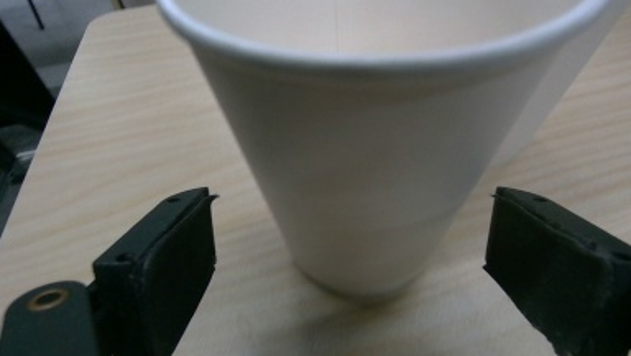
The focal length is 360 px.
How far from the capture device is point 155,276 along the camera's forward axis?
67 mm

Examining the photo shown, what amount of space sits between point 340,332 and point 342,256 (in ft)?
0.121

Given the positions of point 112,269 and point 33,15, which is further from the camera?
point 33,15

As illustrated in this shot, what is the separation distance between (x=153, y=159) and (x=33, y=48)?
220.0 centimetres

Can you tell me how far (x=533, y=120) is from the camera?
0.525 feet

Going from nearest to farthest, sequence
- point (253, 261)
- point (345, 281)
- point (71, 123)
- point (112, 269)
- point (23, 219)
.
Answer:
point (112, 269) → point (345, 281) → point (253, 261) → point (23, 219) → point (71, 123)

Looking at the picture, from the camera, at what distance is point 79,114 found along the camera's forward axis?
0.741ft

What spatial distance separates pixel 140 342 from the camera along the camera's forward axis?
0.067 m

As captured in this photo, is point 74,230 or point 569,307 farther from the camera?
point 74,230

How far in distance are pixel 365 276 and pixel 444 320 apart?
36 mm

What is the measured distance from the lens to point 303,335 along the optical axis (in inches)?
5.05

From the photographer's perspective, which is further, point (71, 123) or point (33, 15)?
point (33, 15)

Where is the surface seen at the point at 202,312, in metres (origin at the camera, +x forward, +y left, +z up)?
(0.136, 0.043, -0.051)

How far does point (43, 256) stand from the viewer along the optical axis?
15.7cm

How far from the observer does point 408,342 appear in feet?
0.408

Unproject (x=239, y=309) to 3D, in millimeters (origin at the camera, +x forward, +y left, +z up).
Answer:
(136, 29, -50)

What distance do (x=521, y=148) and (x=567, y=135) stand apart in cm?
3.3

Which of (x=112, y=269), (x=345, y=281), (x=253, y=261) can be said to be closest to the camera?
(x=112, y=269)

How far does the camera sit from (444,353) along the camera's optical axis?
12.1cm

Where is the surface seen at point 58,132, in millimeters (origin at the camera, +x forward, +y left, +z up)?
(215, 154, 27)

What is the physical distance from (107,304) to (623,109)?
25.9 cm

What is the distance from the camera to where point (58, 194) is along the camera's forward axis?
181mm

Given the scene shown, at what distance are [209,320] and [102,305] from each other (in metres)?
0.075
